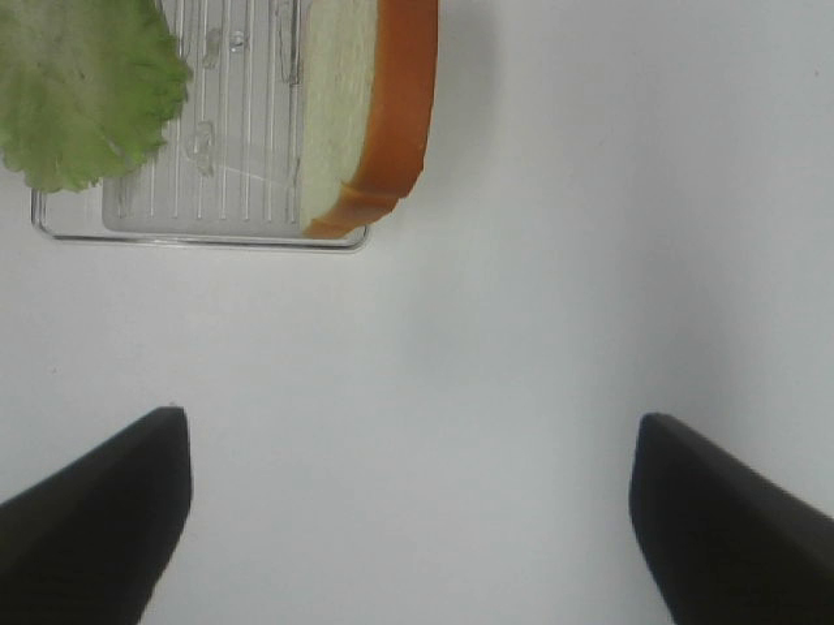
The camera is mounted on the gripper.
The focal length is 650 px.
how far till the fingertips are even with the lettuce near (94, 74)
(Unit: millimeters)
195 millimeters more.
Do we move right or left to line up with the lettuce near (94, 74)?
Going by the photo, left.
